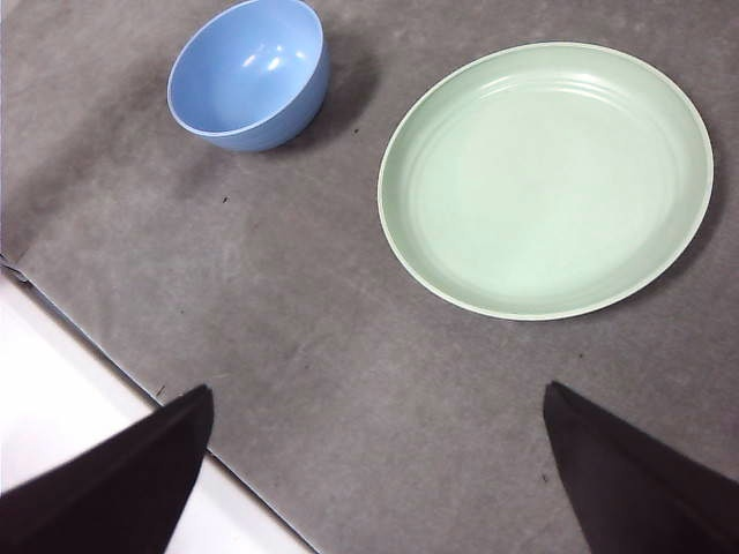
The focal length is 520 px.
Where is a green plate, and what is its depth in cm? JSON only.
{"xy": [547, 176], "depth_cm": 34.4}
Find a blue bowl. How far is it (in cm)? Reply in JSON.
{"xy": [247, 85], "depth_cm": 46.1}
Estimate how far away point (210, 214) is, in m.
0.429
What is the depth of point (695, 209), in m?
0.290
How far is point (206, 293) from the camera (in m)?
0.399
